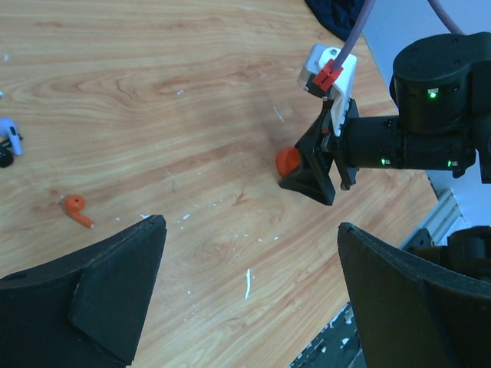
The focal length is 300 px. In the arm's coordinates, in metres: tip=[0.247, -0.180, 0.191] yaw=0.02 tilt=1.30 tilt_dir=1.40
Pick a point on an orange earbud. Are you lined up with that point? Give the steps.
Orange earbud: pixel (74, 202)
Going straight down, the gripper lands at: (148, 259)
Error right in the image ≈ -0.074 m
Error up in the image ≈ 0.041 m
Image right, in the arm's axes = (cos(yaw), sin(yaw)) = (cos(0.02), sin(0.02)) = (1.000, 0.020)
Image up, in the arm's axes = (-sin(yaw), cos(yaw)) = (-0.020, 1.000)
Move = error right × image right + error up × image up = -0.074 × (1.000, 0.020) + 0.041 × (-0.020, 1.000) = (-0.075, 0.040) m
Goal = tip + move = (0.247, -0.180) + (-0.075, 0.040) = (0.172, -0.140) m
Distance to move = √((-0.075)² + 0.040²) = 0.085 m
Lined up (within 0.02 m)? 0.085 ≥ 0.02, so no
